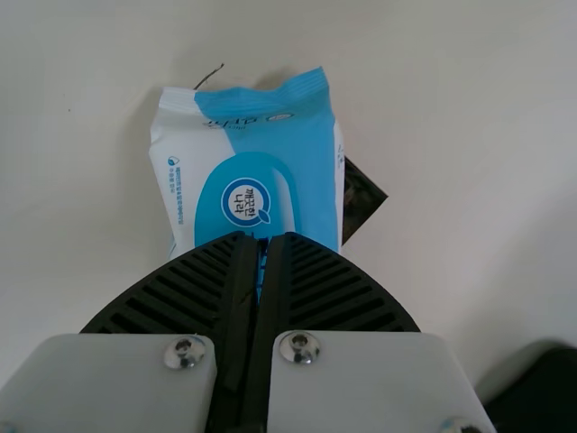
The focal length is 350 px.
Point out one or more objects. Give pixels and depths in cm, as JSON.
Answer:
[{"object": "pack", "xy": [261, 171], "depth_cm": 13.9}]

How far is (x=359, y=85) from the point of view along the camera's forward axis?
18.2 centimetres

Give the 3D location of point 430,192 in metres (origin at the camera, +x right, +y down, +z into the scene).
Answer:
(0.079, -0.010, 0.195)

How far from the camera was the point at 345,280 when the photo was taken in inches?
3.77

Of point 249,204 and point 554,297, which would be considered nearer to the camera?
point 249,204

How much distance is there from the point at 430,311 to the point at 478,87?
129 mm

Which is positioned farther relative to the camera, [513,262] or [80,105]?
[513,262]

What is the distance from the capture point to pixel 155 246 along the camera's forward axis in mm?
196

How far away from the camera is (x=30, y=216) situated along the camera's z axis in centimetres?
19.0

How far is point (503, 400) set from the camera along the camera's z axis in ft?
0.706

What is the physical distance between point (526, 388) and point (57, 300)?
28.2 cm

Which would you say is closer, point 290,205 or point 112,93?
point 290,205

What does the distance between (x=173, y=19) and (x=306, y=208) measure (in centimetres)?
11.8

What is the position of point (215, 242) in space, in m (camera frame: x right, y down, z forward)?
(-0.025, 0.010, 0.117)

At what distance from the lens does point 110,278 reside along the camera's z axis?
0.198m

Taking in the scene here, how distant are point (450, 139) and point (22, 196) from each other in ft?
0.765

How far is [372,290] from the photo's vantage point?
9.2cm

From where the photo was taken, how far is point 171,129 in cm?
14.5
